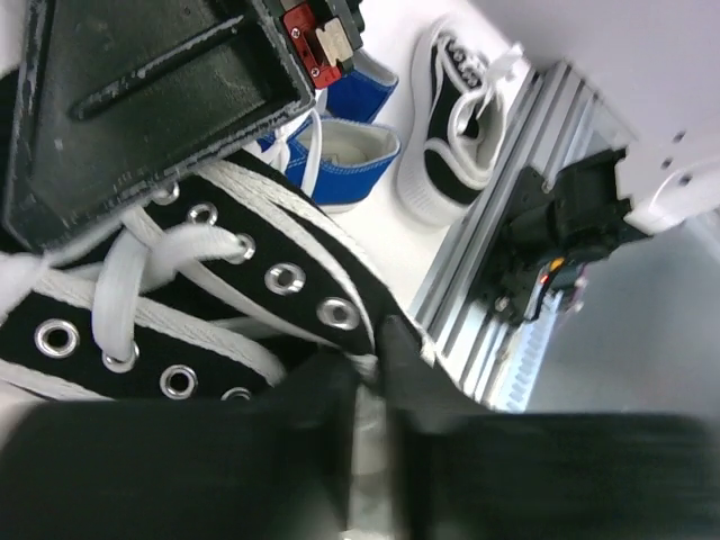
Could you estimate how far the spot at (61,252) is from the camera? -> 111 mm or so.
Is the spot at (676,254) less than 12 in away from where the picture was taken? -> No
